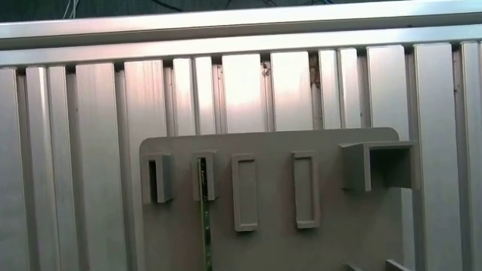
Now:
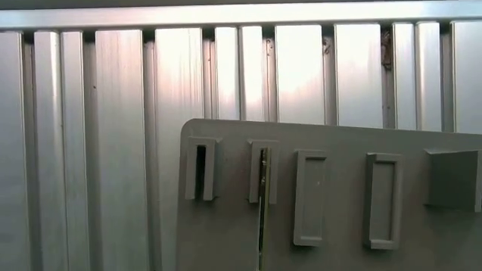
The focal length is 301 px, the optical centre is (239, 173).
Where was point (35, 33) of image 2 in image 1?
[27, 69]
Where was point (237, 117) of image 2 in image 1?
[193, 129]
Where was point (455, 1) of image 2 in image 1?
[366, 30]
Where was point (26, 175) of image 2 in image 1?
[23, 183]
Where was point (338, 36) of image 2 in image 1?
[274, 62]
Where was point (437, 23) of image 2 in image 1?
[355, 49]
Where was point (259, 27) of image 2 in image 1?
[209, 57]
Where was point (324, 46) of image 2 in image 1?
[265, 69]
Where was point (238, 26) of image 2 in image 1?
[192, 56]
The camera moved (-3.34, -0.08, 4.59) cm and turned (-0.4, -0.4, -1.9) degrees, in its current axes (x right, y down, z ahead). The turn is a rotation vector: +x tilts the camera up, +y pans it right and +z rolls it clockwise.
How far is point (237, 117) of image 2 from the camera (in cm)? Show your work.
Same point in image 1: (193, 129)
Lens distortion: small
Without the rotation = (193, 129) rotated by (0.4, 0.4, 1.9) degrees = (197, 125)
Disparity in x = 197 - 237 = -40 px
Pixels from centre = 197 - 239 = -42 px
Depth = (focal length · move right - pixels from centre · move ahead) / disparity = (301 · (-3.34) - (-42) · 4.59) / (-40) = (-1005.34 - (-192.78)) / (-40) = -812.56 / (-40) = 20.3 cm
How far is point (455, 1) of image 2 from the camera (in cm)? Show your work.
Same point in image 1: (366, 30)
Lens distortion: small
Without the rotation = (366, 30) rotated by (0.4, 0.4, 1.9) degrees = (374, 31)
Disparity in x = 374 - 455 = -81 px
Pixels from centre = 374 - 239 = 135 px
Depth = (focal length · move right - pixels from centre · move ahead) / disparity = (301 · (-3.34) - 135 · 4.59) / (-81) = (-1005.34 - 619.65) / (-81) = -1624.99 / (-81) = 20.1 cm
